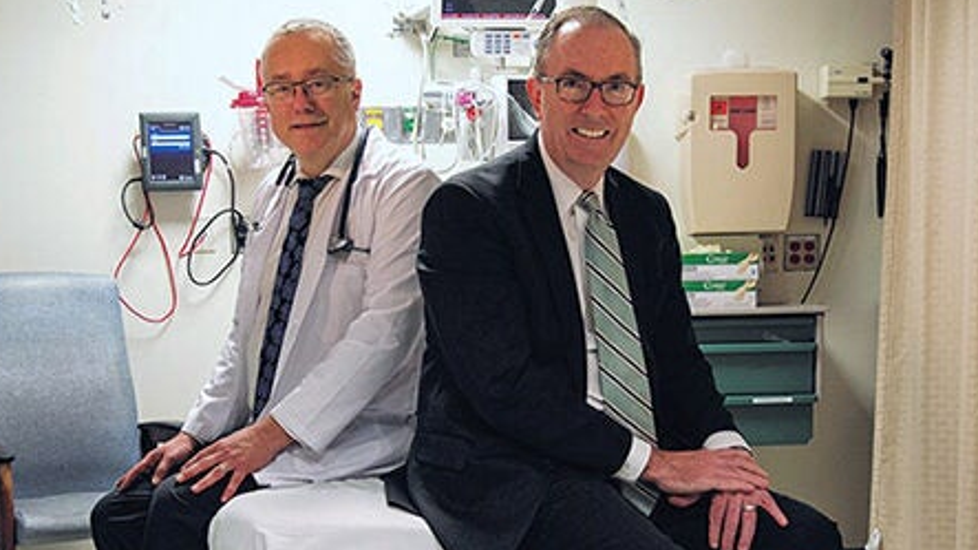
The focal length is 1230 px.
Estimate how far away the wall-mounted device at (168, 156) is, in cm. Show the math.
Edge pixels: (172, 112), (172, 191)
True size ≈ 22.8 cm
Size in pixels = 191 - 112 = 79 px
Distance = focal length × true size / size in pixels = 1230 × 22.8 / 79 = 355.0 cm
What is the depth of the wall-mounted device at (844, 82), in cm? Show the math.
Edge pixels: (819, 79), (878, 79)
True size ≈ 17.6 cm
Size in pixels = 878 - 819 = 59 px
Distance = focal length × true size / size in pixels = 1230 × 17.6 / 59 = 366.9 cm
